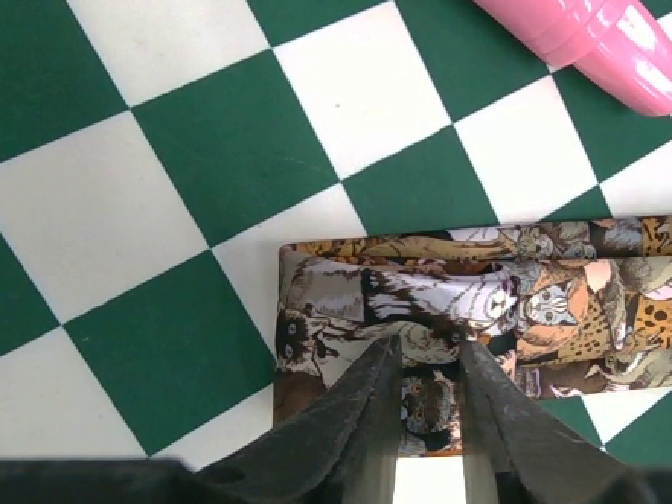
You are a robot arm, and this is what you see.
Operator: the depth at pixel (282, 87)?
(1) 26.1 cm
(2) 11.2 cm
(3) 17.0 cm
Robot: (3) 17.0 cm
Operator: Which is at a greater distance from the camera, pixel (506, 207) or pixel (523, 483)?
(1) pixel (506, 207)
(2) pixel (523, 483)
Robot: (1) pixel (506, 207)
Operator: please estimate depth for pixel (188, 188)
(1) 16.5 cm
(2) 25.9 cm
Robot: (1) 16.5 cm
